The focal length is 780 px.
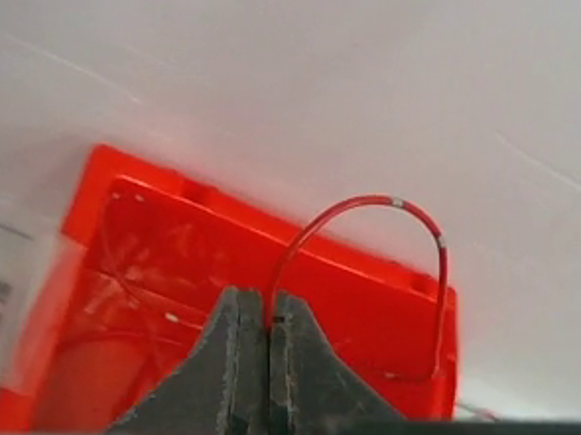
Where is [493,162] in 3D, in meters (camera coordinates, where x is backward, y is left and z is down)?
(-0.218, -0.057, -0.016)

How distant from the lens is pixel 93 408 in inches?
11.18

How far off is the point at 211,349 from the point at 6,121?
165 mm

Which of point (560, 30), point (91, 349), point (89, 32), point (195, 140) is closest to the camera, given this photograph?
point (560, 30)

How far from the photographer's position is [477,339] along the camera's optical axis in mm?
320

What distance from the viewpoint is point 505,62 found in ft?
0.604

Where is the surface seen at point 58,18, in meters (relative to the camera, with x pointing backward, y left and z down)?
(-0.201, 0.061, -0.052)

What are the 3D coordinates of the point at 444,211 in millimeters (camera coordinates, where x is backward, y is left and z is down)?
(-244, -48, -2)

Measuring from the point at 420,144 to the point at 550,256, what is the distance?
7.0cm

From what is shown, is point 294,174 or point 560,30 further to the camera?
point 294,174

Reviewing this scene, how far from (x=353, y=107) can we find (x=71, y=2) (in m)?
0.078

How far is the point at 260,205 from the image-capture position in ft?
0.858

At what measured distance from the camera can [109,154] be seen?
0.239 m

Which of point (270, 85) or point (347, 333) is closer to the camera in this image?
point (270, 85)

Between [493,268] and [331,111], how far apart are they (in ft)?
0.308

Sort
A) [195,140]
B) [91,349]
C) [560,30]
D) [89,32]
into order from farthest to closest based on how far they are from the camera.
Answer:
[91,349] > [195,140] > [89,32] > [560,30]

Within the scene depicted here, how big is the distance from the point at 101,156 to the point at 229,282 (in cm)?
7.0

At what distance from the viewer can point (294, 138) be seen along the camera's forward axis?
227 millimetres

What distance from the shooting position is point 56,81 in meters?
0.224

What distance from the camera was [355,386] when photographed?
0.317 feet

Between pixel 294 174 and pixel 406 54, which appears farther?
pixel 294 174

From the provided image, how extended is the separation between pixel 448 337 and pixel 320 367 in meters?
0.204

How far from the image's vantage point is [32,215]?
0.298m
